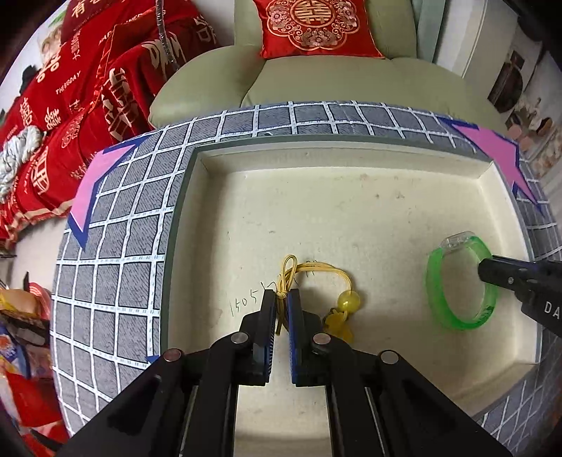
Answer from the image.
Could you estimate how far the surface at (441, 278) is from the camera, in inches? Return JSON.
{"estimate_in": 5.0}

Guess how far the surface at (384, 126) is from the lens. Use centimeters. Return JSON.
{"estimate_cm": 19.3}

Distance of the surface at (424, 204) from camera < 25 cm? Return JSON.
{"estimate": true}

